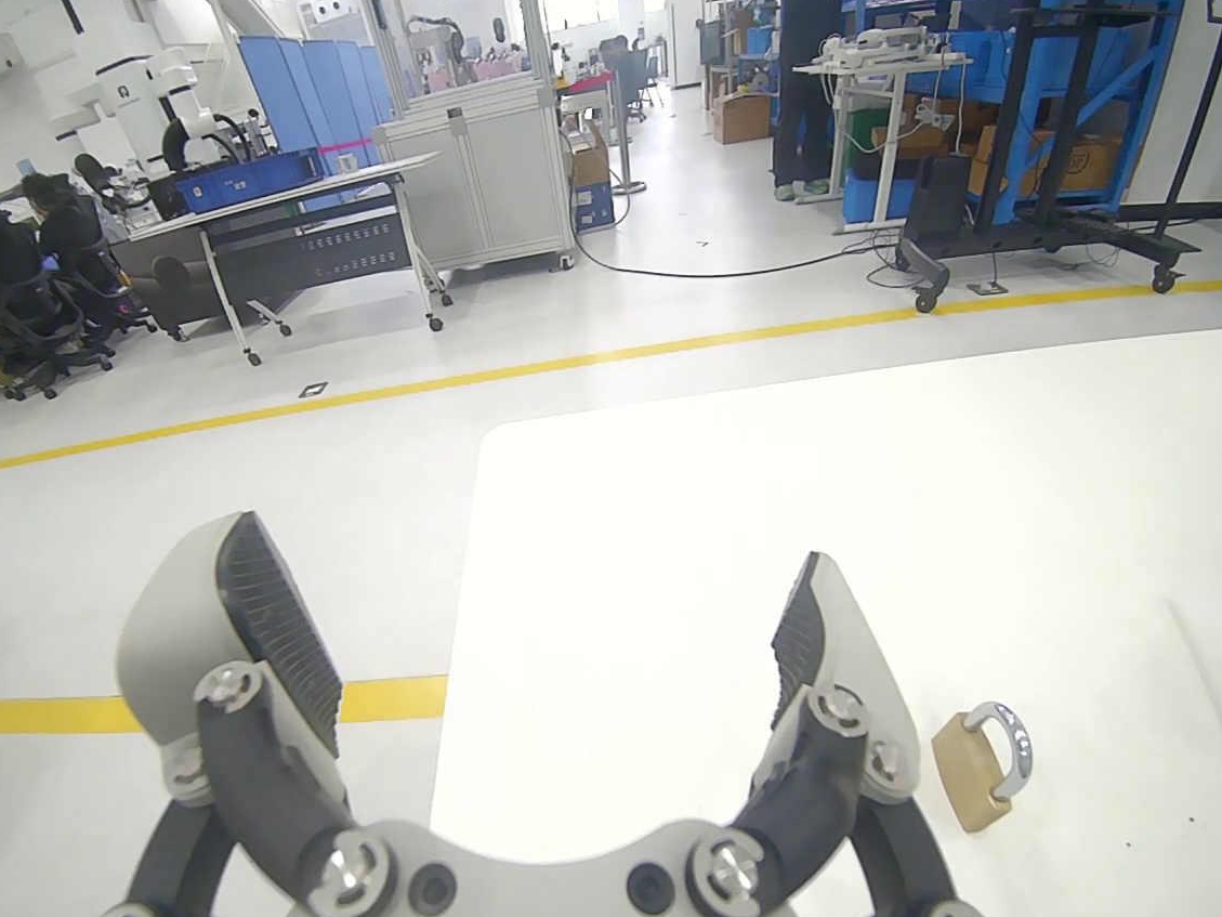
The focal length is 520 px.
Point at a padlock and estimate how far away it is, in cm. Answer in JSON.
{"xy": [971, 775], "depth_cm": 22.1}
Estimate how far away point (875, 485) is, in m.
0.386
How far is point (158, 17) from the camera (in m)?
4.885
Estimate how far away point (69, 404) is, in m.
2.923
